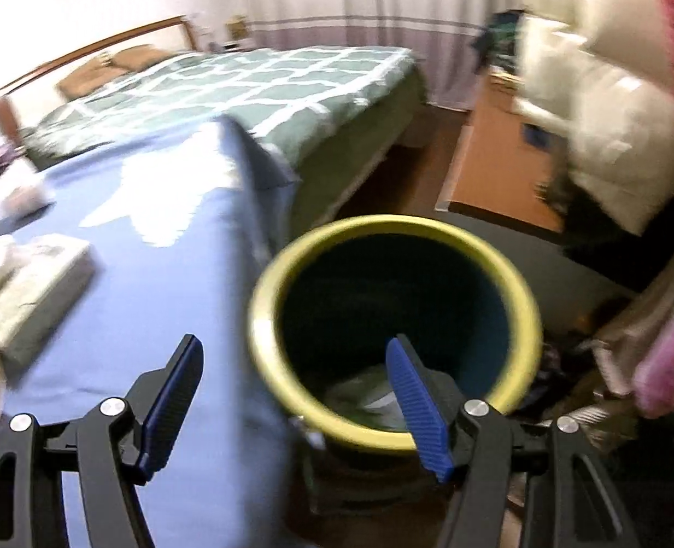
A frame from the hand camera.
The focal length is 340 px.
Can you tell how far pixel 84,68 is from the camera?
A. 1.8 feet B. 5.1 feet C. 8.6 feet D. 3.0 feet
B.
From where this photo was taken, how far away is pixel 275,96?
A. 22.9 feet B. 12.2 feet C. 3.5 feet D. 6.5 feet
C.
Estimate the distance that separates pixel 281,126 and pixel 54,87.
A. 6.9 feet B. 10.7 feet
A.
